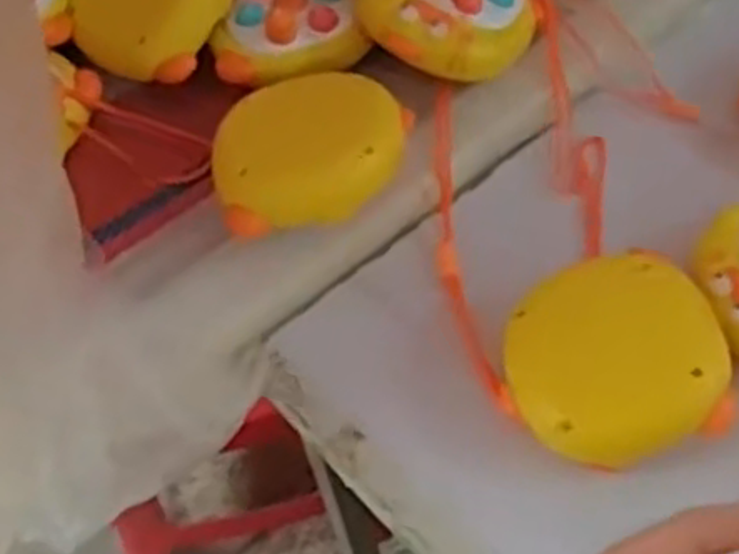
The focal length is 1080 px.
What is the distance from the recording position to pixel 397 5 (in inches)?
19.59

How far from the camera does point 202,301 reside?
1.555ft

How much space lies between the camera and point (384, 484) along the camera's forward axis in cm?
44.3

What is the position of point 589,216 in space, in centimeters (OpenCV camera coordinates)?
(10.3, -2.9, 50.3)

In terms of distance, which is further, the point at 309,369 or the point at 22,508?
the point at 309,369

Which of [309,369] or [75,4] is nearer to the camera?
[309,369]

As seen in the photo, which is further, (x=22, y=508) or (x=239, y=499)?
(x=239, y=499)

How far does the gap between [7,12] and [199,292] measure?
0.170m

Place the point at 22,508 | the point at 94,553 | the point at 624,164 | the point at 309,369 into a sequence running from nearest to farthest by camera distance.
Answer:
the point at 22,508 → the point at 309,369 → the point at 624,164 → the point at 94,553

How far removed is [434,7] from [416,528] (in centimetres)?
23.2

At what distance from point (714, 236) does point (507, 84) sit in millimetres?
130

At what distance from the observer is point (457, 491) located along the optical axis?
43.5 cm

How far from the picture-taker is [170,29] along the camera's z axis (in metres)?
0.515

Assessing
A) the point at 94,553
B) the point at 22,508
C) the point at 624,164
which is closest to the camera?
the point at 22,508

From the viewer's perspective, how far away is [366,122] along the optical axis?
47.1 centimetres

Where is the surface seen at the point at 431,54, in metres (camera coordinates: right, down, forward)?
(0.028, -0.103, 0.496)

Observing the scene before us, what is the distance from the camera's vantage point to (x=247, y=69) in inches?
20.60

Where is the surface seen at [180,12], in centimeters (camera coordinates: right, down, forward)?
(-8.9, -12.5, 51.5)

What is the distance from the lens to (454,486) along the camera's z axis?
437mm

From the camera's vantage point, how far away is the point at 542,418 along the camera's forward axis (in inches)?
16.74

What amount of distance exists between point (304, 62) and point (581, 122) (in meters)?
0.138

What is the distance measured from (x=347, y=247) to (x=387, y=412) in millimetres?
82

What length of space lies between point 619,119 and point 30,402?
0.303 m
